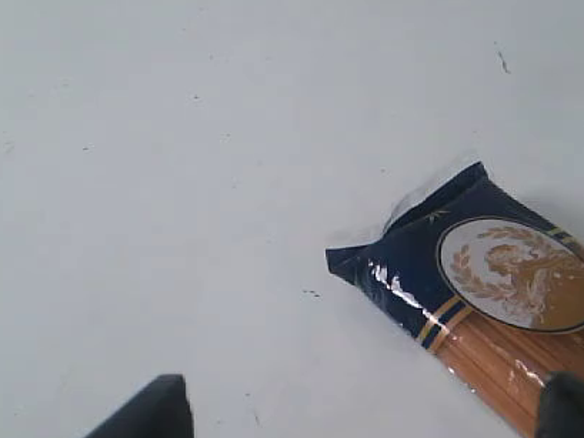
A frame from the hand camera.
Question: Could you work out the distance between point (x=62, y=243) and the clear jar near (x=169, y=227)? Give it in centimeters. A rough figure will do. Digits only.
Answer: No clear jar visible.

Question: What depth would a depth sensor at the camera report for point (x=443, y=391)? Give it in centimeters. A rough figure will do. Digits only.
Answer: 27

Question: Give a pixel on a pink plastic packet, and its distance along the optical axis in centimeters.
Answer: Not in the image.

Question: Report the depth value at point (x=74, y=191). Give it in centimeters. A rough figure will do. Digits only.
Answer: 43

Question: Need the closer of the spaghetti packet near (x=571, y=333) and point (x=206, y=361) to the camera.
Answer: spaghetti packet near (x=571, y=333)

